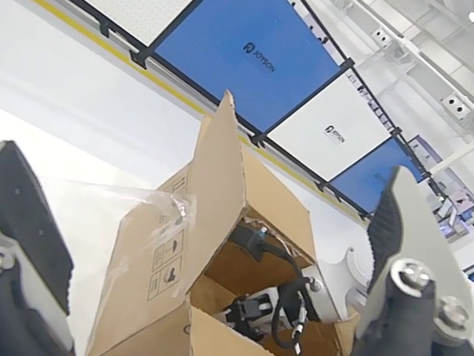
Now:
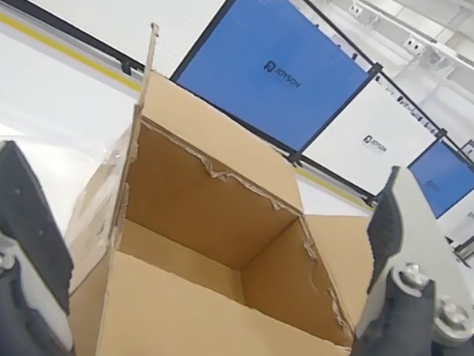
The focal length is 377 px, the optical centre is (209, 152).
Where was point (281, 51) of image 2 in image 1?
[260, 32]
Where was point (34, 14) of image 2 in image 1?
out of view
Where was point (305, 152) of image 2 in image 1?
[270, 134]
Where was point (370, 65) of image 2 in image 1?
[340, 57]
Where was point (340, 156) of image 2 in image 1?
[301, 142]
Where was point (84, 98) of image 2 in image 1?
[62, 59]
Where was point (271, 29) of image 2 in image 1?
[255, 11]
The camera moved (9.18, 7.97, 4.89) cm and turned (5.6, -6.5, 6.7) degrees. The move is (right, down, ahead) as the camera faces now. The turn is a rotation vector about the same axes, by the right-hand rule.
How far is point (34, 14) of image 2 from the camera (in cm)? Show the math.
Same point in image 1: out of view, so can't triangulate
Depth by eye ≈ 222.4 cm
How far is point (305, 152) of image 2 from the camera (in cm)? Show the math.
Same point in image 1: (270, 134)
Lens distortion: small
Corrected for the turn = (270, 134) rotated by (-5.6, 6.5, -6.7) degrees = (314, 161)
Disparity in x = 314 − 305 = 9 px, too small to triangulate
Depth by eye ≈ 351.8 cm
